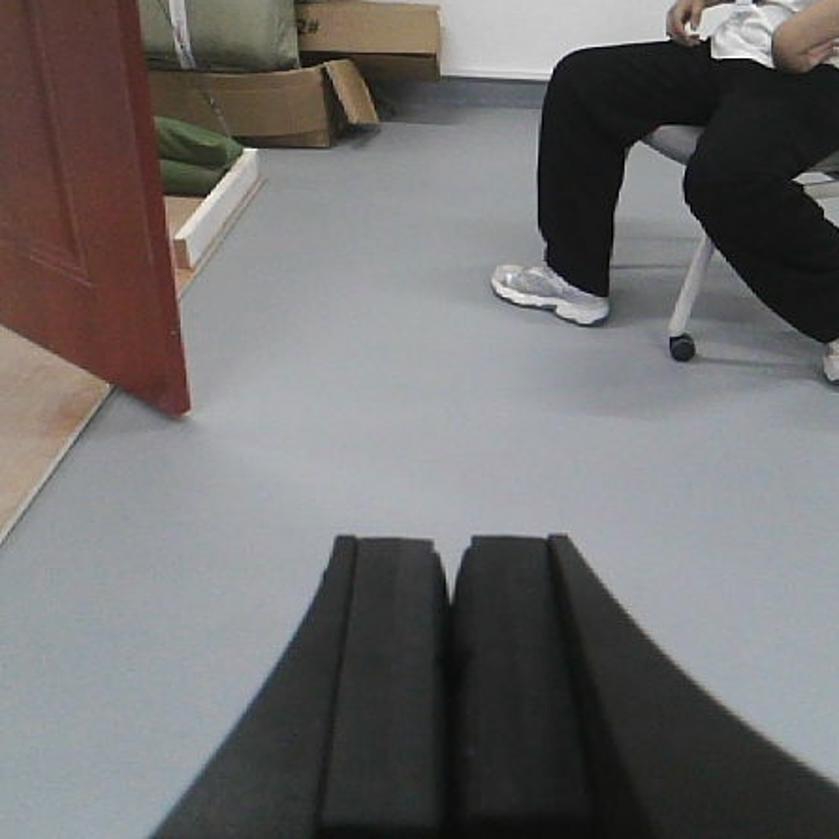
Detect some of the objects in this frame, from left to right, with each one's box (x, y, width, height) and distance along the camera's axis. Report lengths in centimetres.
1. cardboard box: [150, 60, 228, 89]; 292.4 cm
2. green rolled bag: [154, 117, 89, 79]; 253.3 cm
3. dark green cloth: [154, 117, 89, 52]; 251.5 cm
4. white block: [173, 149, 87, 120]; 247.6 cm
5. cardboard box: [295, 0, 145, 81]; 306.3 cm
6. white sneaker: [491, 265, 118, 60]; 208.4 cm

